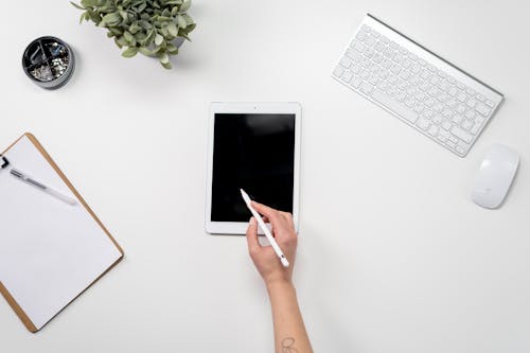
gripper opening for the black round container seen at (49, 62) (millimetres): 92
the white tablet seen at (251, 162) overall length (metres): 0.24
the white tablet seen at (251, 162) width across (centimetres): 17
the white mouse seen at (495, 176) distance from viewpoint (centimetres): 123
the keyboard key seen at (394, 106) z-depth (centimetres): 127
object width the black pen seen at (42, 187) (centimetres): 1
